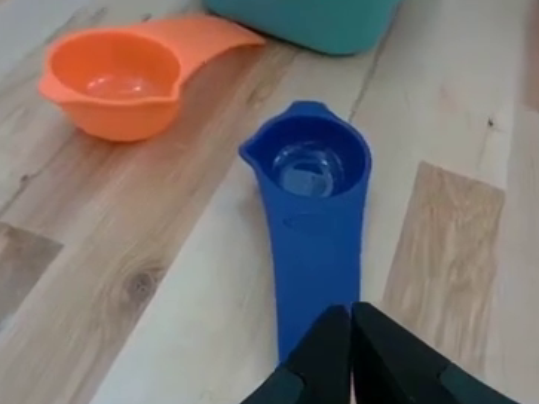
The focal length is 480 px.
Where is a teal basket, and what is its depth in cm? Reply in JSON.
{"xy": [324, 8], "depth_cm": 26.0}
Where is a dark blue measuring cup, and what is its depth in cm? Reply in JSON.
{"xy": [305, 153], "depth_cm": 23.1}
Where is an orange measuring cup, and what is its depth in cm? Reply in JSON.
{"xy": [119, 67], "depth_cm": 23.6}
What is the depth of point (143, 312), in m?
0.187
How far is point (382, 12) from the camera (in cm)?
26.8
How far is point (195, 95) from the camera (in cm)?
25.9
